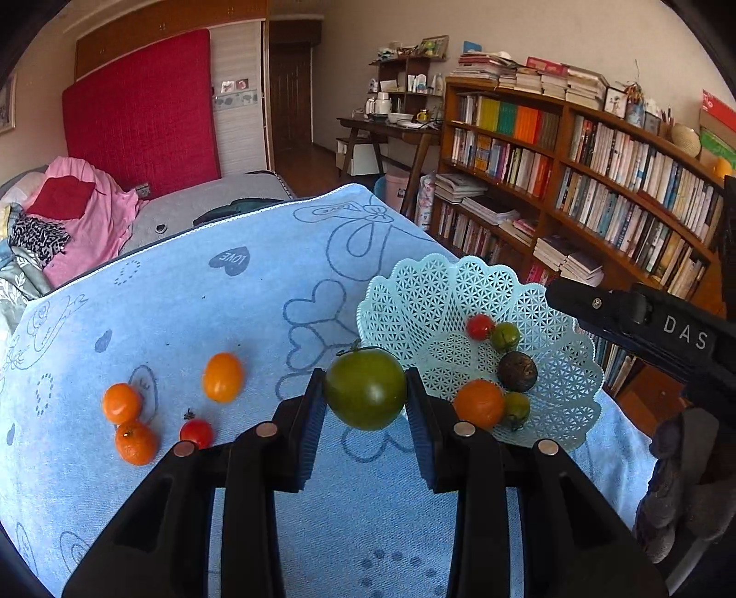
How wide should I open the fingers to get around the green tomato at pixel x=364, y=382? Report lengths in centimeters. around 3.2 cm
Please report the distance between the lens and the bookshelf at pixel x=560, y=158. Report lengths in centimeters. around 88.6 cm
